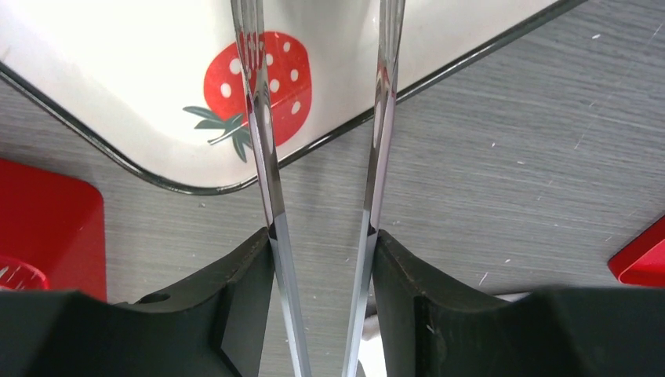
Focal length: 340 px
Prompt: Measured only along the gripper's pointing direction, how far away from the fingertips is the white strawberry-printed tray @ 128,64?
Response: approximately 4.9 centimeters

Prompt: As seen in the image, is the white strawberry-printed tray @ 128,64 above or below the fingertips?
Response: above

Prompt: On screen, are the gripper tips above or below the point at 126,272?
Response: above

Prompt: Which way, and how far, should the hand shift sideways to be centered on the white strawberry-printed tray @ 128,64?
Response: left: 8.0 centimeters

